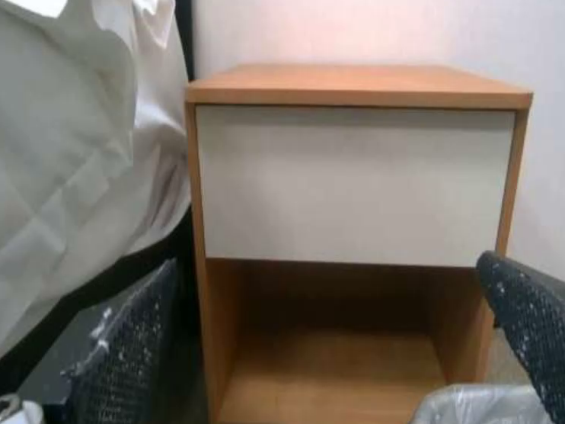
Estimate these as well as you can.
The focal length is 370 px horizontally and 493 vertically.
[INFO] the surface at <224, 90> observed depth: 431 millimetres
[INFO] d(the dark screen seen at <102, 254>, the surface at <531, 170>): no dark screen visible
[INFO] the table seen at <351, 187> depth estimate: 454 millimetres
[INFO] farther target (the surface at <459, 181>, the surface at <355, 299>): the surface at <355, 299>
